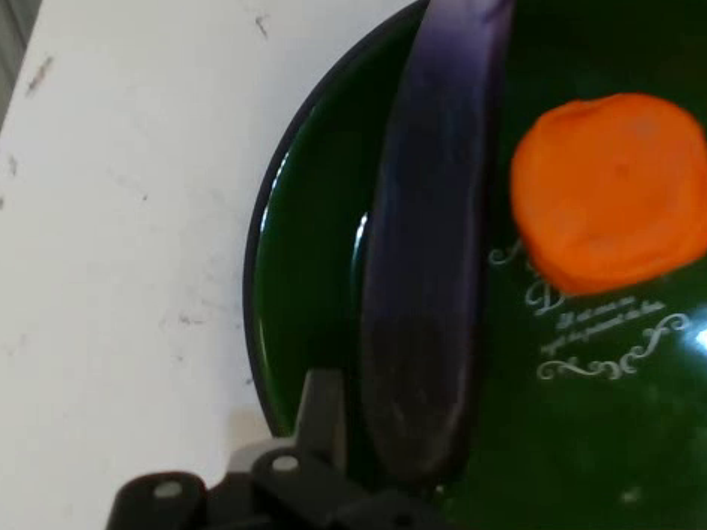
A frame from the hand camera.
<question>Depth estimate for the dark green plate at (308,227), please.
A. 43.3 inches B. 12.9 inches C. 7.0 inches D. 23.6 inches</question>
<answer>B</answer>
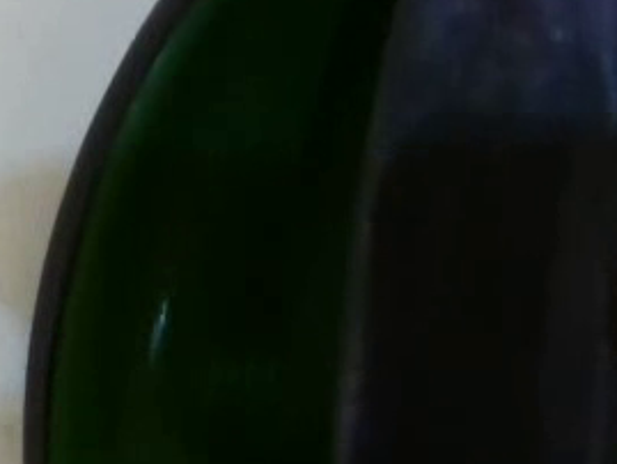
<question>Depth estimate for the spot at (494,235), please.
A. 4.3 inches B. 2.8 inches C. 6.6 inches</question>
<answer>C</answer>
